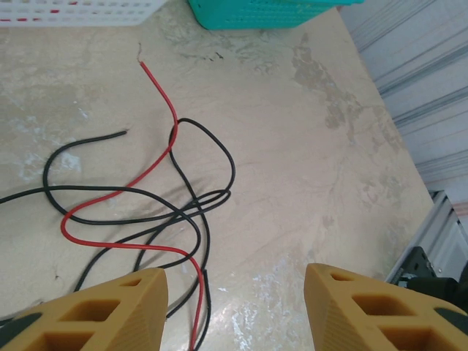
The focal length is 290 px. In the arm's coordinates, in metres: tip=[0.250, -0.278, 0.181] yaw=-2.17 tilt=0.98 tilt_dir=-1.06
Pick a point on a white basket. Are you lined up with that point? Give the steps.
White basket: pixel (17, 12)
Where the gripper would land, going straight down: (115, 283)
Offset right in the picture ≈ -0.105 m
Offset up in the picture ≈ 0.181 m
Picture right, in the arm's axes = (cos(yaw), sin(yaw)) = (cos(-2.17), sin(-2.17)) = (-0.564, -0.826)
Picture up, in the arm's axes = (-sin(yaw), cos(yaw)) = (0.826, -0.564)
Move = offset right * picture right + offset up * picture up = -0.105 * (-0.564, -0.826) + 0.181 * (0.826, -0.564) = (0.209, -0.015) m
Target = tip + move = (0.250, -0.278) + (0.209, -0.015) = (0.459, -0.293) m
Distance to move = sqrt(0.209^2 + (-0.015)^2) = 0.210 m
Lined up (within 0.02 m)? 0.210 >= 0.02, so no
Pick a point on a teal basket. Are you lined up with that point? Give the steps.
Teal basket: pixel (213, 14)
Where the gripper would land, going straight down: (115, 283)
Offset right in the picture ≈ 0.052 m
Offset up in the picture ≈ 0.282 m
Picture right, in the arm's axes = (cos(yaw), sin(yaw)) = (cos(-2.17), sin(-2.17)) = (-0.564, -0.826)
Picture up, in the arm's axes = (-sin(yaw), cos(yaw)) = (0.826, -0.564)
Move = offset right * picture right + offset up * picture up = 0.052 * (-0.564, -0.826) + 0.282 * (0.826, -0.564) = (0.204, -0.202) m
Target = tip + move = (0.250, -0.278) + (0.204, -0.202) = (0.454, -0.480) m
Distance to move = sqrt(0.204^2 + (-0.202)^2) = 0.287 m
Lined up (within 0.02 m)? 0.287 >= 0.02, so no
